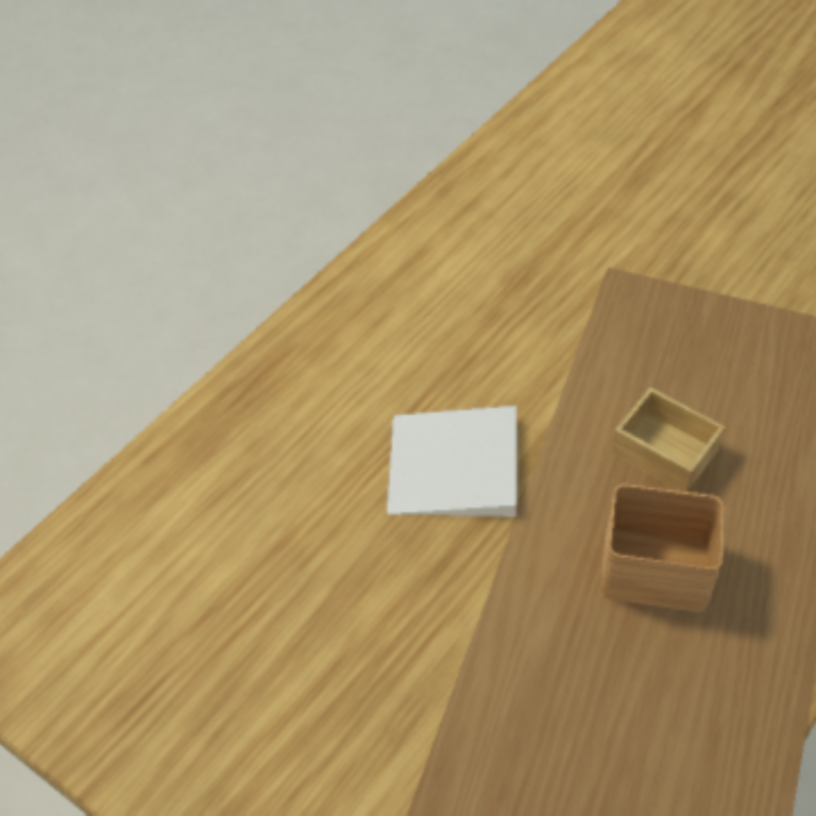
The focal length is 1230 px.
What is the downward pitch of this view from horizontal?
approximately 51°
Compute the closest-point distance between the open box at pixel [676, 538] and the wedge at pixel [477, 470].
approximately 7 centimetres
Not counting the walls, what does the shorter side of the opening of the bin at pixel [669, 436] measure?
approximately 5 centimetres
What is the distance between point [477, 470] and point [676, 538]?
approximately 16 centimetres
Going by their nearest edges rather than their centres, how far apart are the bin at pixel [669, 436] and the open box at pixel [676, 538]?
approximately 4 centimetres
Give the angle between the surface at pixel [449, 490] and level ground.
approximately 9°
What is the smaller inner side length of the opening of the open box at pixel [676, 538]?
approximately 6 centimetres
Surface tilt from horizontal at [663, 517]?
approximately 90°
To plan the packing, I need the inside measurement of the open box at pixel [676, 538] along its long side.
approximately 8 centimetres
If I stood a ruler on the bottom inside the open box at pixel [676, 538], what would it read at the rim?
approximately 6 centimetres
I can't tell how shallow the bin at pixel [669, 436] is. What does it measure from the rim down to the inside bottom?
approximately 3 centimetres
